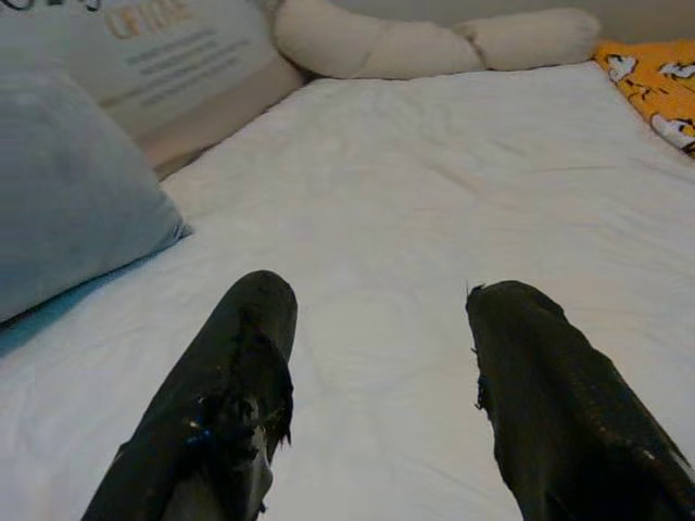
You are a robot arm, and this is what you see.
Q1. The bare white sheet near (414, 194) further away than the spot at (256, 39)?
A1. No.

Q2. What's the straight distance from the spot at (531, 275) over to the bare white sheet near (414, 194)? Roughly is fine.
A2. 203 mm.

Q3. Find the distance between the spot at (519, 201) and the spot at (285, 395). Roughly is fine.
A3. 496 mm.

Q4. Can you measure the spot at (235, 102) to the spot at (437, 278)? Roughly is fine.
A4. 627 mm.

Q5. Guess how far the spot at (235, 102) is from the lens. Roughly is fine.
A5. 865 mm.

